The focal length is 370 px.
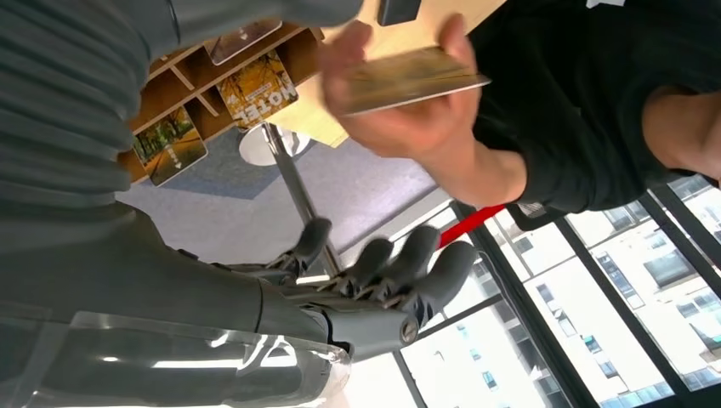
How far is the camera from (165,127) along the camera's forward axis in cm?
29.0

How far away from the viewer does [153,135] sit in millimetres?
290

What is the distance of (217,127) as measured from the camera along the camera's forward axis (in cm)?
28.6
